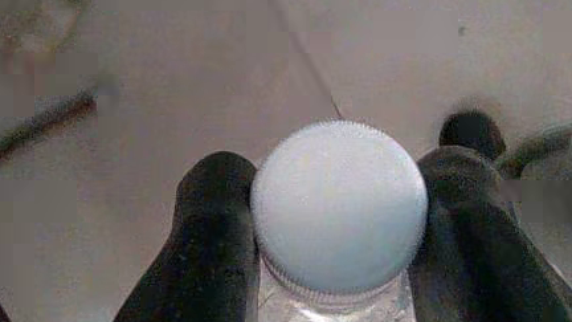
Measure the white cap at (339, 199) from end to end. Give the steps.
True size ≈ 2.9 cm
Opposite edges: (339, 121), (339, 296)
Size in pixels = 296 − 121 = 175 px
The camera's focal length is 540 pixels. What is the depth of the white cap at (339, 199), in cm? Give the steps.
Depth = focal length × true size ÷ size in pixels = 540 × 2.9 ÷ 175 = 8.9 cm
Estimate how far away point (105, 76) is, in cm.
64.9
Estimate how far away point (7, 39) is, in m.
0.662
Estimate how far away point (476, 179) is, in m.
0.086
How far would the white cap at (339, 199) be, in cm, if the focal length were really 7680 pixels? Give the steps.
Depth = focal length × true size ÷ size in pixels = 7680 × 2.9 ÷ 175 = 127.3 cm
